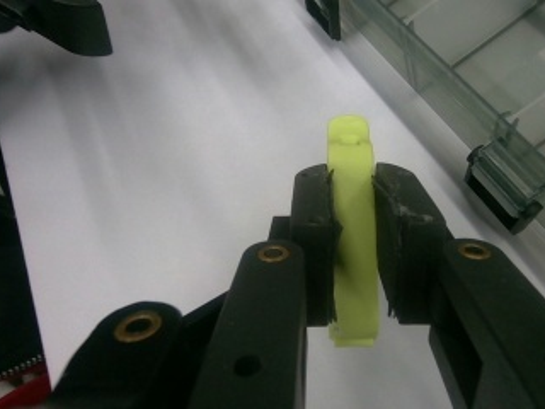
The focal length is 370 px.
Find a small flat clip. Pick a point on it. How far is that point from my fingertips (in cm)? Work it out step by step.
Where the fingertips would meet: pixel (353, 233), depth ≈ 11.2 cm
Small flat clip: pixel (351, 171), depth ≈ 9.4 cm
Forward = object depth − fingertip depth = 9.4 − 11.2 = -1.8 cm
Right of the fingertips ≈ -0.2 cm
Down from the fingertips ≈ -1.7 cm
Total distance = √(forward² + right² + down²) = √((-1.8)² + (-0.2)² + (-1.7)²) = 2.5 cm
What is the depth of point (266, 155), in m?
0.174
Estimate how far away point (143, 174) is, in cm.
19.6
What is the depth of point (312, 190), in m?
0.088
